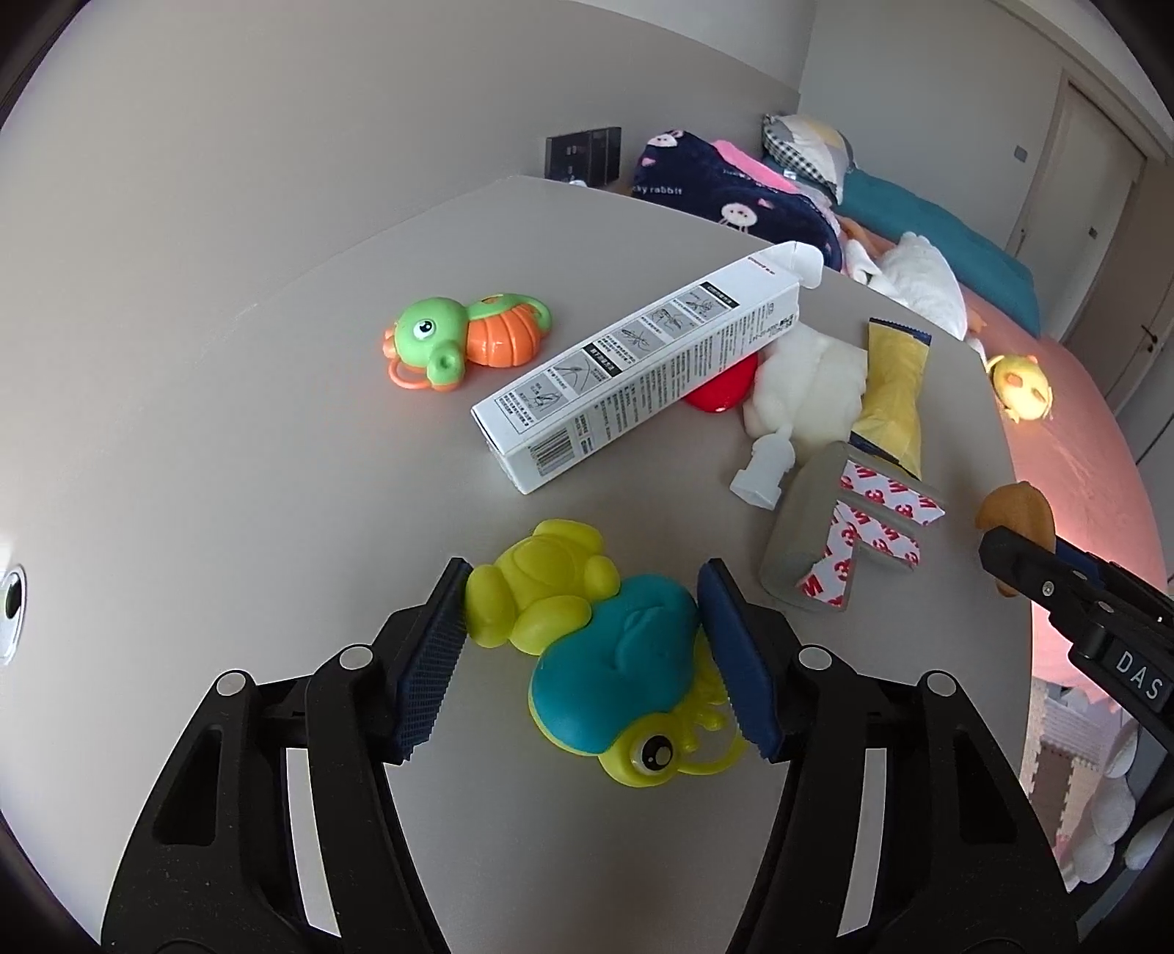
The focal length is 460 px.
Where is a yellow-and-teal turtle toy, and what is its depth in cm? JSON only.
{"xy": [595, 654], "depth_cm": 9.4}
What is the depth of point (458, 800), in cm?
9.6
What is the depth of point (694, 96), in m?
0.652
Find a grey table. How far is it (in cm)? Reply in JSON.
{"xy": [221, 456], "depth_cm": 15.7}
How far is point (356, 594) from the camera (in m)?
0.130
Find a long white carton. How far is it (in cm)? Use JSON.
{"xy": [639, 375], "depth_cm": 14.8}
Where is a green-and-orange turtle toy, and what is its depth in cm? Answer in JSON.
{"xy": [463, 338], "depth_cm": 18.0}
